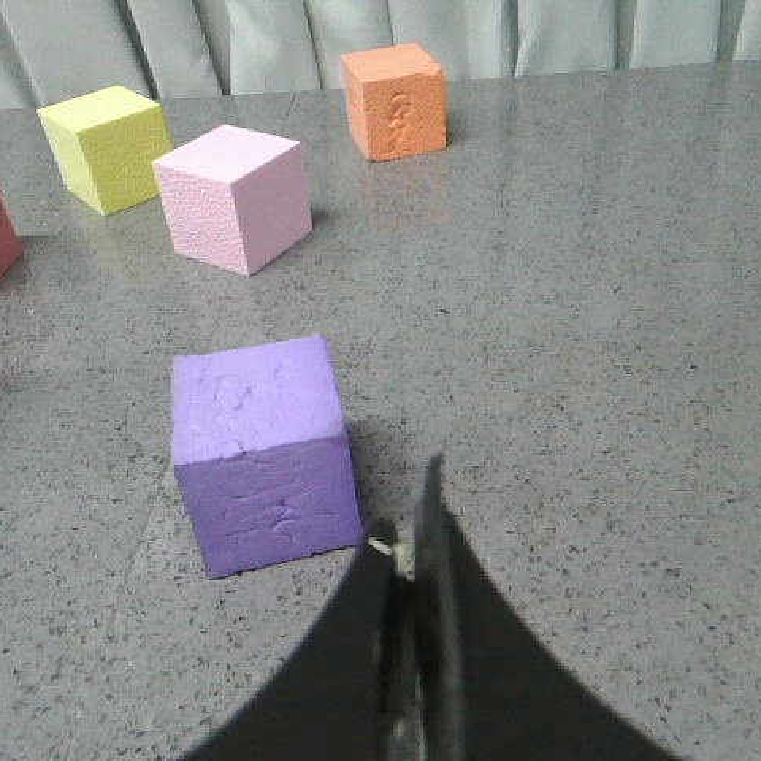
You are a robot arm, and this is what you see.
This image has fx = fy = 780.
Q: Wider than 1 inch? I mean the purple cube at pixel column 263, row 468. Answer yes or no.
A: Yes.
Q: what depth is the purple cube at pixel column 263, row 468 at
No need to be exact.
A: 26 centimetres.
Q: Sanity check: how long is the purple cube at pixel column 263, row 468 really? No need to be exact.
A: 8 centimetres.
